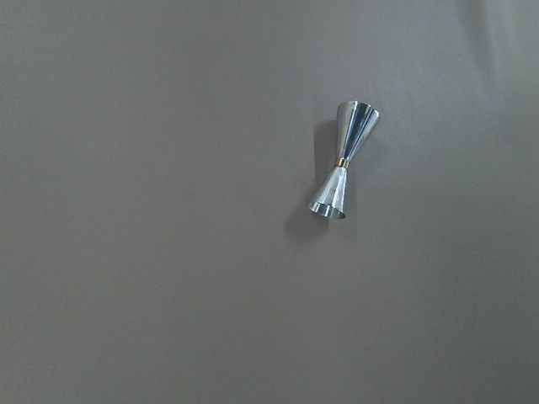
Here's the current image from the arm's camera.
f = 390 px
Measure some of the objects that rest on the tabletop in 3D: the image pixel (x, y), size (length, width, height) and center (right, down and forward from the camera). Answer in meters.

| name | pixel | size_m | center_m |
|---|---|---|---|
| silver metal jigger | [356, 119] | [0.120, 0.040, 0.039] | [0.076, -0.043, 0.413] |

